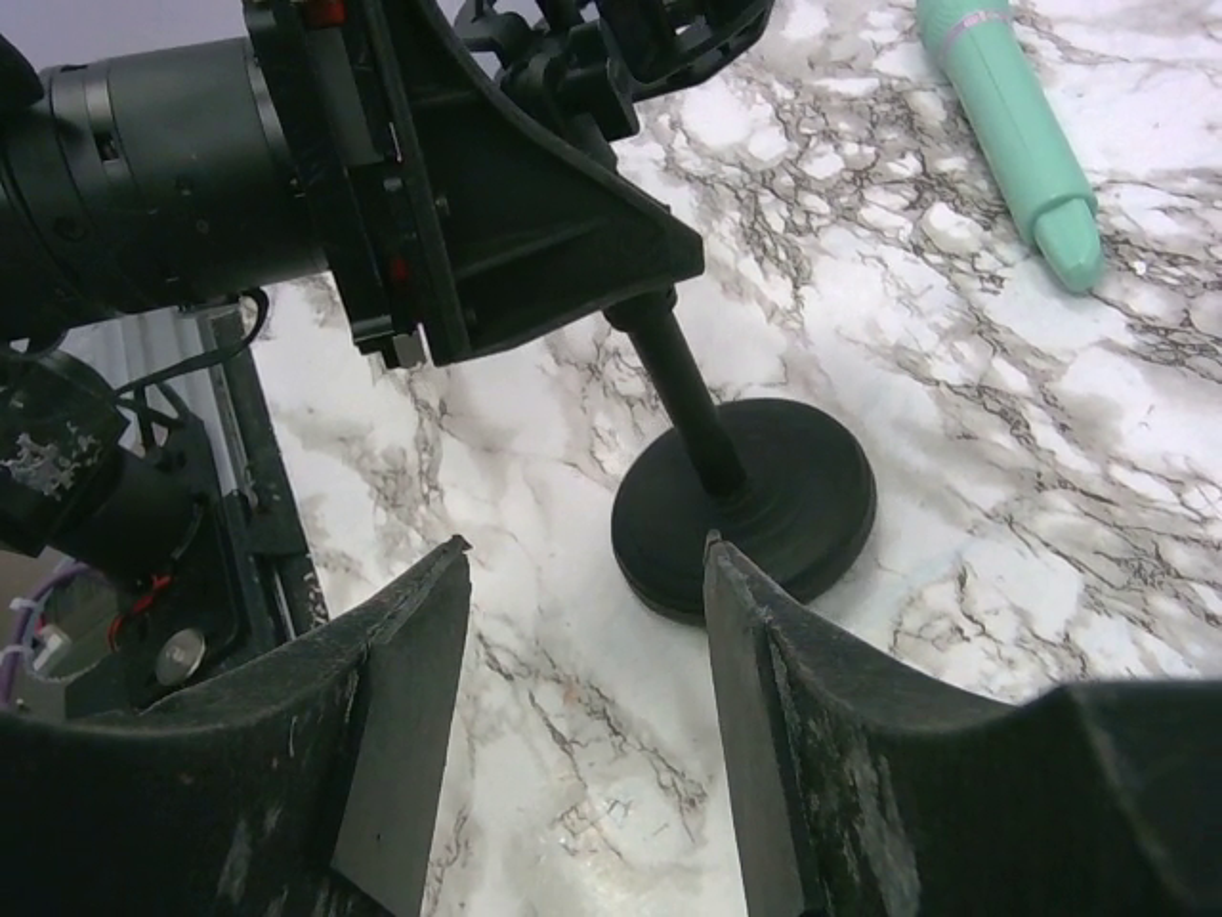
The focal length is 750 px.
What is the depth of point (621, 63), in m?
0.202
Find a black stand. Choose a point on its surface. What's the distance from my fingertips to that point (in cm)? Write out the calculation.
Where the fingertips would meet: pixel (585, 562), depth ≈ 14.9 cm
Black stand: pixel (783, 482), depth ≈ 30.6 cm
Forward = object depth − fingertip depth = 30.6 − 14.9 = 15.7 cm
Right of the fingertips ≈ 7.4 cm
Down from the fingertips ≈ -1.2 cm
Distance = √(forward² + right² + down²) = √(15.7² + 7.4² + (-1.2)²) = 17.4 cm
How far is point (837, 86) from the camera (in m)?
0.459
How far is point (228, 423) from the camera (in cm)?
49.4
